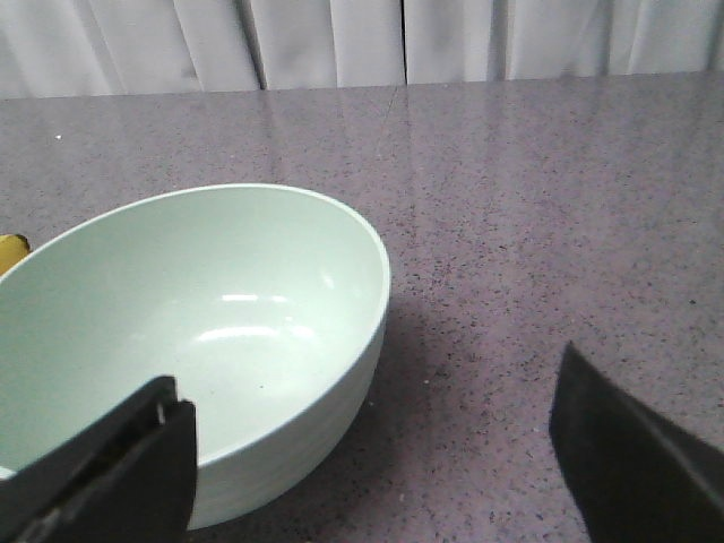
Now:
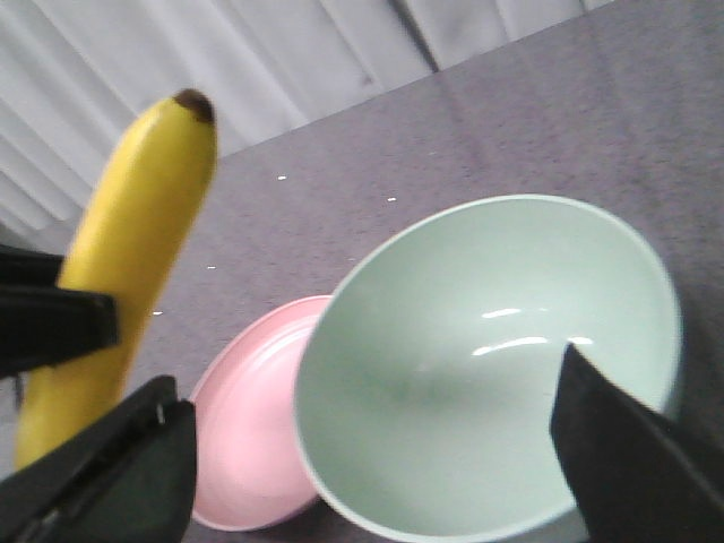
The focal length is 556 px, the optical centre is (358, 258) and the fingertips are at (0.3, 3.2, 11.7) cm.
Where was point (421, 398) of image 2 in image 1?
[123, 366]
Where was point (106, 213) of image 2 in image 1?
out of view
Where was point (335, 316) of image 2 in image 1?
[49, 260]
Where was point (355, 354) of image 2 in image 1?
[60, 307]
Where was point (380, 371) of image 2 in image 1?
[85, 331]
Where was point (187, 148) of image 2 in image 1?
out of view
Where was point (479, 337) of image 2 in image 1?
[210, 318]
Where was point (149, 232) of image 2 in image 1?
out of view
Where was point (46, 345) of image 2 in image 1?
out of view
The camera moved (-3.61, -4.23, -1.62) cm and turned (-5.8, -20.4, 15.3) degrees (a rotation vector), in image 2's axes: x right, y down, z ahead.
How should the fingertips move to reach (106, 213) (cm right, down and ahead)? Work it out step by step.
In image 1: out of view, so can't triangulate
Depth ≈ 17.1 cm
Right of the camera = (x - centre x) · depth / focal length = (106 - 358) · 17.1 / 556 = -7.8 cm
Down from the camera = (y - centre y) · depth / focal length = (213 - 258) · 17.1 / 556 = -1.4 cm
Offset = (right, down, depth) - fingertips = (-7.8, -1.4, 17.1) - (0.3, 3.2, 11.7) = (-8.1, -4.6, 5.4) cm
Between the fingers? no
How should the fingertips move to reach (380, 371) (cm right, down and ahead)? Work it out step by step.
In image 1: (85, 331)
Lens distortion: small
Without the rotation = (85, 331) rotated by (5.8, 20.4, -15.3) degrees = (320, 308)
Disparity in y = 308 - 371 = -63 px
Pixels from centre = 308 - 258 = 50 px
Depth = (focal length · move down - pixels from centre · move ahead) / disparity = (556 · (-4.23) - 50 · (-1.62)) / (-63) = (-2351.88 - (-81)) / (-63) = -2270.88 / (-63) = 36.0 cm
Right of the camera = (x - centre x) · depth / focal length = (380 - 358) · 36.0 / 556 = 1.4 cm
Down from the camera = (y - centre y) · depth / focal length = (371 - 258) · 36.0 / 556 = 7.3 cm
Offset = (right, down, depth) - fingertips = (1.4, 7.3, 36.0) - (0.3, 3.2, 11.7) = (1.1, 4.1, 24.3) cm
Between the fingers? no
